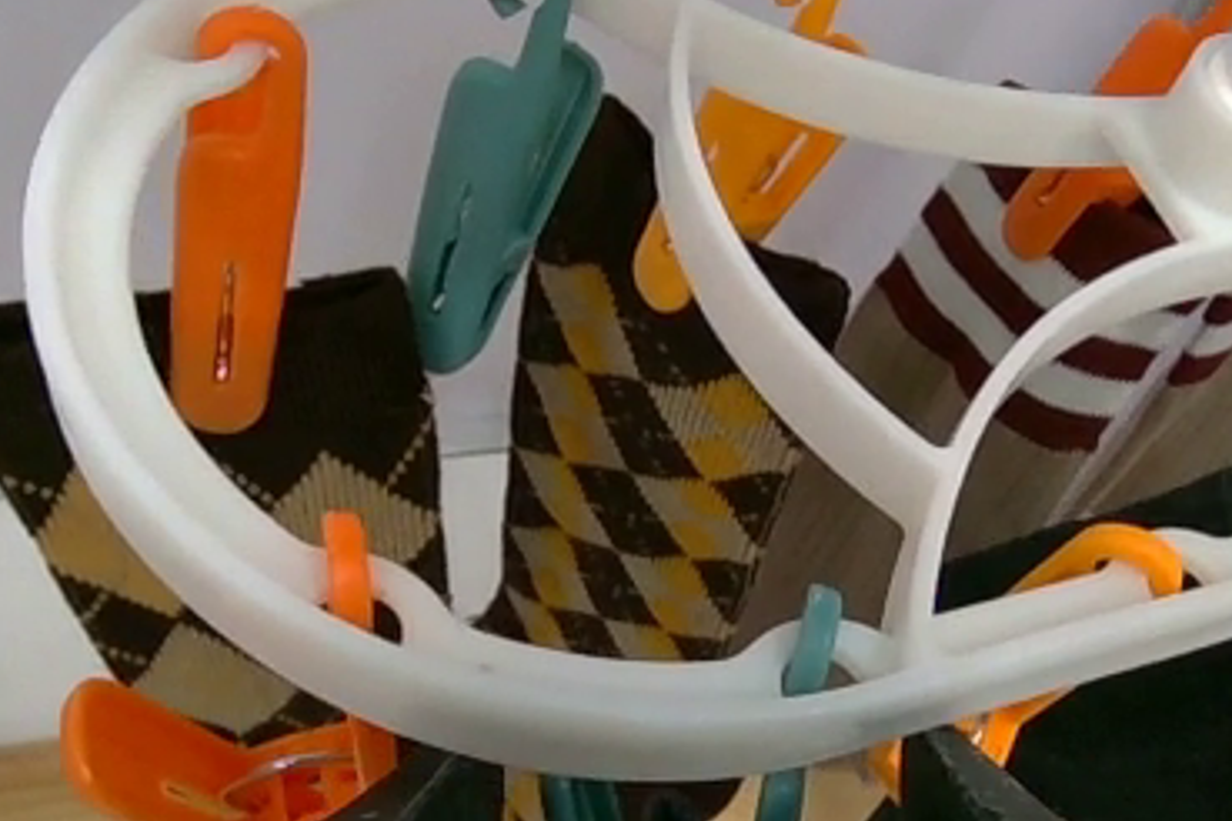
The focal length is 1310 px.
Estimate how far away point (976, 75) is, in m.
0.623
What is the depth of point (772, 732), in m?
0.125
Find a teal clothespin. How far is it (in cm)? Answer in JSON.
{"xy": [515, 121], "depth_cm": 19.1}
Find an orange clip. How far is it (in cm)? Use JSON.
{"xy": [242, 165], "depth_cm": 15.9}
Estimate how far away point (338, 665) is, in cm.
11.5
